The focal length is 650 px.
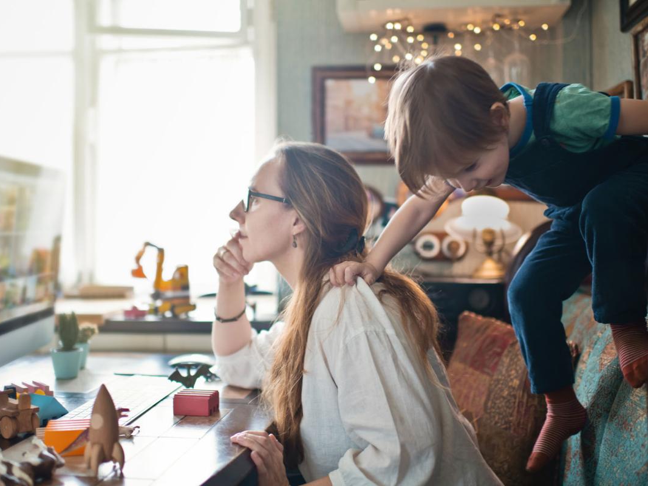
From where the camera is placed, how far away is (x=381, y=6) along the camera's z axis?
2.74m

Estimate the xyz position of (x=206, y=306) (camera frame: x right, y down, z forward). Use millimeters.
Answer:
(-578, 311, 3205)

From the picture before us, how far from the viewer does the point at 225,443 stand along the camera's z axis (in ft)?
3.71

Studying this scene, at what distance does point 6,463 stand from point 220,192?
2.65 metres

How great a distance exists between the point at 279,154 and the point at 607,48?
1.72 meters

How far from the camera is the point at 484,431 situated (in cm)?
183

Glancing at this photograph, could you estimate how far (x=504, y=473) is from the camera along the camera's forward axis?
1697mm

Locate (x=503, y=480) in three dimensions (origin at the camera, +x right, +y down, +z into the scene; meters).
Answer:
(0.46, 0.61, 1.69)

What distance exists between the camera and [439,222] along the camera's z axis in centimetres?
301

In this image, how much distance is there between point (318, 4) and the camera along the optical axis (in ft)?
10.1

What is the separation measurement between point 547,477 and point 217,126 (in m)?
2.46

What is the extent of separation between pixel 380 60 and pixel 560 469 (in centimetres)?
206

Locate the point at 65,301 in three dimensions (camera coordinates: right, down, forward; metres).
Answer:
(-1.20, 0.27, 3.03)

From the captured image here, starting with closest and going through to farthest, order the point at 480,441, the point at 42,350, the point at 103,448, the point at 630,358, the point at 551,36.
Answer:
the point at 103,448, the point at 630,358, the point at 480,441, the point at 42,350, the point at 551,36

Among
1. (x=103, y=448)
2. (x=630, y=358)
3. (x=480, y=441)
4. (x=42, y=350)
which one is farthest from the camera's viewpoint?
(x=42, y=350)

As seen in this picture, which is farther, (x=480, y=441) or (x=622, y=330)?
(x=480, y=441)

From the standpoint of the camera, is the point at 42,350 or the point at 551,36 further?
the point at 551,36

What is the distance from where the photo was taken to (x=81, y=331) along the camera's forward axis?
5.80ft

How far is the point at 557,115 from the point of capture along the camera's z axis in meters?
1.28

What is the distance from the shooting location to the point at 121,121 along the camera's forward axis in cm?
354

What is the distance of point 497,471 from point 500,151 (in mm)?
899

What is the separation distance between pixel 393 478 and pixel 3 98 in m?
3.33

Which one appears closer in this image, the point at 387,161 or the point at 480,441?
the point at 480,441
